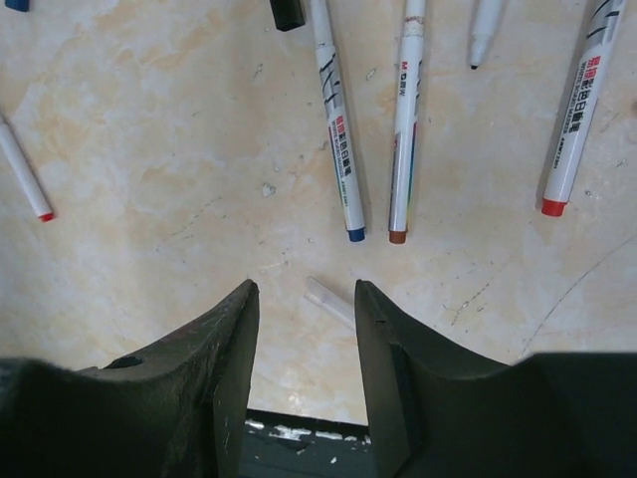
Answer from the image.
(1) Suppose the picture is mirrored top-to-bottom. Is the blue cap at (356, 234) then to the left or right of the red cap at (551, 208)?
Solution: Left.
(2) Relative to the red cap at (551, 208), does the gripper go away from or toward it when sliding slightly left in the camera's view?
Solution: Away from.
